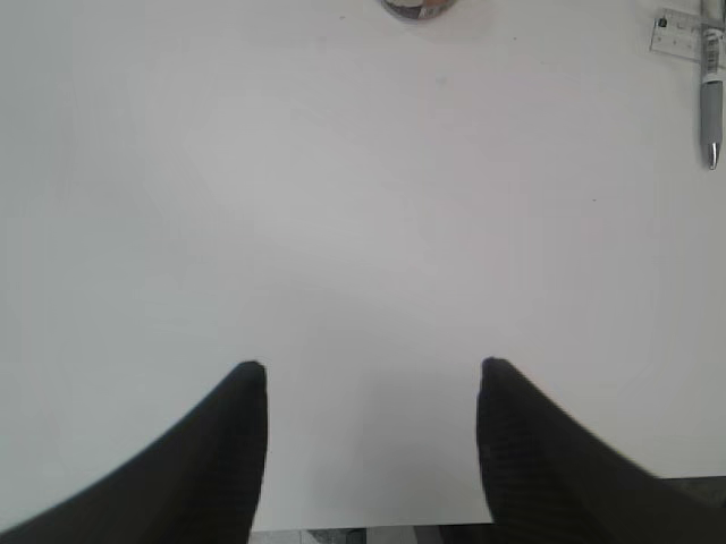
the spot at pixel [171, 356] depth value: 13.9 inches
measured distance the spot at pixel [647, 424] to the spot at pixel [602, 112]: 8.0 inches
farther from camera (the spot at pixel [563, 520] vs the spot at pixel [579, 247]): the spot at pixel [579, 247]
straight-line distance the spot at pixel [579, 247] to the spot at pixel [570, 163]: 2.1 inches
